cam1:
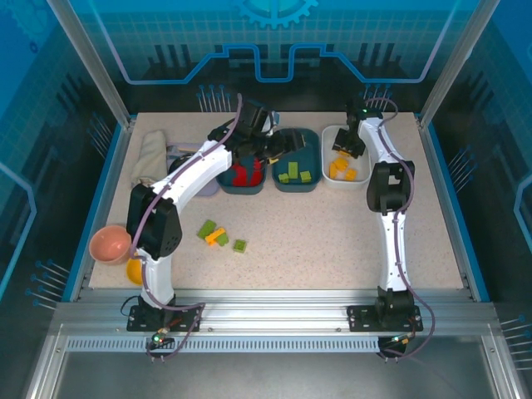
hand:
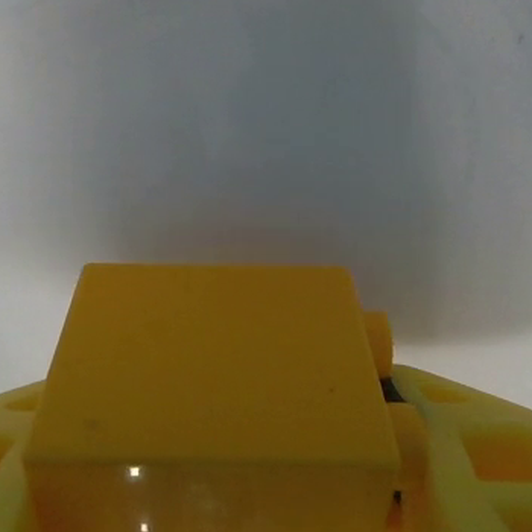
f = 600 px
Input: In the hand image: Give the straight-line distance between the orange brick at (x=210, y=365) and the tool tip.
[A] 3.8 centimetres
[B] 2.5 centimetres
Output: [B]
